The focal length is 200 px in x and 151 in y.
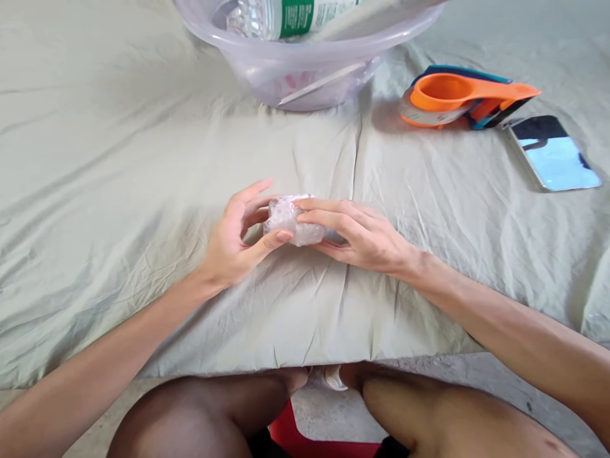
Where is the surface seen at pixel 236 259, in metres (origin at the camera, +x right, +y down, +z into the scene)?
(-0.067, 0.039, 0.188)

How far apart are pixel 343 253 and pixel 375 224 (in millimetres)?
58

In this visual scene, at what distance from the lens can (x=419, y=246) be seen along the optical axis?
0.286 meters

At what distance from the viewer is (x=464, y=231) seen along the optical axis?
29.7 cm

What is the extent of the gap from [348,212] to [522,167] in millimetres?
337

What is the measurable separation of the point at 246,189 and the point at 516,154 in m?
0.414

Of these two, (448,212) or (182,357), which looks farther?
(448,212)

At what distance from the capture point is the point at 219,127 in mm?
328

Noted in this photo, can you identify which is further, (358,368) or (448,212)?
(358,368)

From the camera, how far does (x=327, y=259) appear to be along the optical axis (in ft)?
0.877

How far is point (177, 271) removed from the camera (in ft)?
0.825

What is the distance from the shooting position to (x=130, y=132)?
1.012ft

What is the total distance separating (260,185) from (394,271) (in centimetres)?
18.7

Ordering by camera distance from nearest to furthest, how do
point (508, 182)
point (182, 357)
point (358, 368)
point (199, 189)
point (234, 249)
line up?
point (234, 249), point (182, 357), point (199, 189), point (508, 182), point (358, 368)

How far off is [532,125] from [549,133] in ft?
0.089

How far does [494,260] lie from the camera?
0.290 metres

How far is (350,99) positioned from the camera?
36.1 cm

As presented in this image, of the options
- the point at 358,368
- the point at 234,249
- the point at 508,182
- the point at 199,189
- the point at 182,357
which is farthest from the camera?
the point at 358,368

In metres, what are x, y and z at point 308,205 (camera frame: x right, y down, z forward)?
(0.003, -0.030, 0.189)

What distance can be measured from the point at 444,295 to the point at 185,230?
33.1 cm

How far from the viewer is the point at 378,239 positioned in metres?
0.185

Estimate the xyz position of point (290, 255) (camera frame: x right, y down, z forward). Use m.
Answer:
(-0.020, 0.046, 0.268)

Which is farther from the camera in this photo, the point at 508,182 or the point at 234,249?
the point at 508,182
